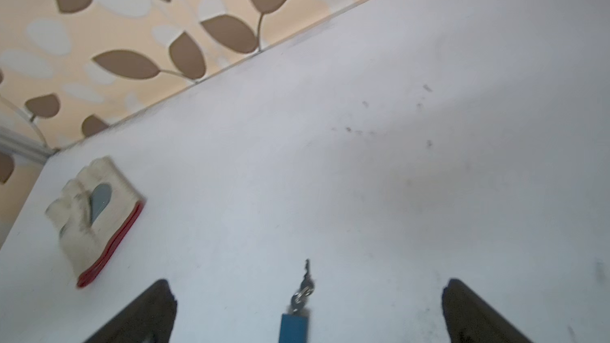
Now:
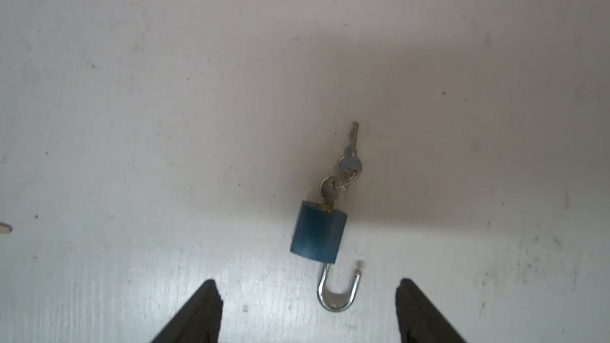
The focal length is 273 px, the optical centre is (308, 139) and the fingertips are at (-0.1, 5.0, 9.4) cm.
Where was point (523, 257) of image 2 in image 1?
[424, 326]
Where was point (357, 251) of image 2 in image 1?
out of view
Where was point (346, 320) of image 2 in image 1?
out of view
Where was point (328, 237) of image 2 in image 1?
[298, 332]
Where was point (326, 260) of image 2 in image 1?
out of view
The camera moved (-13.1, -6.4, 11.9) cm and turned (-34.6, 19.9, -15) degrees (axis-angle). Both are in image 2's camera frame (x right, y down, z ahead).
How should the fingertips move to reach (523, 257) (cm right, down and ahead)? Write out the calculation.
Same point in image 1: (424, 326)
Lens distortion: small
With the camera's turn undone = (424, 326) rotated by (34.6, -19.9, 15) degrees = (290, 141)
Shift in x = 290 − 523 = -233 px
Pixels from centre = 290 − 308 = -18 px
Depth = (focal length × move right − pixels from centre × move ahead) ÷ shift = (273 × (-13.1) − (-18) × 11.9) ÷ (-233) = (-3576.3 − (-214.2)) ÷ (-233) = -3362.1 ÷ (-233) = 14.4 cm
Right of the camera ≈ 11.3 cm
Down from the camera ≈ 5.9 cm
From the fingertips = (right, down, depth) − fingertips = (11.3, 5.9, 14.4) − (-0.1, 5.0, 9.4) = (11.4, 0.9, 5.0) cm
Between the fingers? no
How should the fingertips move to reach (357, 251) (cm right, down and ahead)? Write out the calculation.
Same point in image 1: out of view, so can't triangulate
Estimated depth ≈ 14.8 cm
Right of the camera ≈ 2.6 cm
Down from the camera ≈ 5.7 cm
From the fingertips = (right, down, depth) − fingertips = (2.6, 5.7, 14.8) − (-0.1, 5.0, 9.4) = (2.7, 0.7, 5.4) cm
Between the fingers? no
